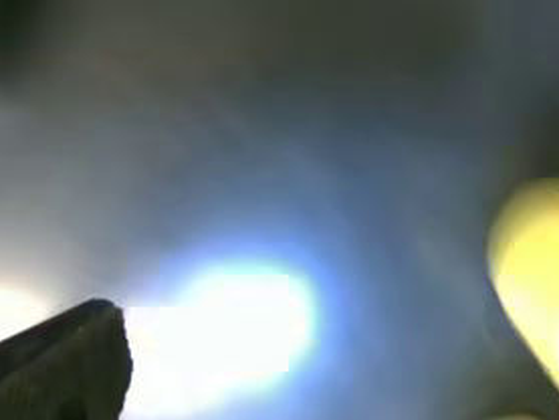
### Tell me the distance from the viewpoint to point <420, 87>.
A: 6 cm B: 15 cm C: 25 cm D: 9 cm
C

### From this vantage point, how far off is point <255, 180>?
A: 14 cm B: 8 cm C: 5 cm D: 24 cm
D

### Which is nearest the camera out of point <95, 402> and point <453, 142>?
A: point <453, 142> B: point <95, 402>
B

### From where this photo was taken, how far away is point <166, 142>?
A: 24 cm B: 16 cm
A

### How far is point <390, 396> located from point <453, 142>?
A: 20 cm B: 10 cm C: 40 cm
B

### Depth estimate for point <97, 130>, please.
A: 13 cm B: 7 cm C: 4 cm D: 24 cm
D

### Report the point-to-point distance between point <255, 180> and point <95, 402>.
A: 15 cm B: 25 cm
A

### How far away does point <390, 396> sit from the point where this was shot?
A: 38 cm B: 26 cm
B

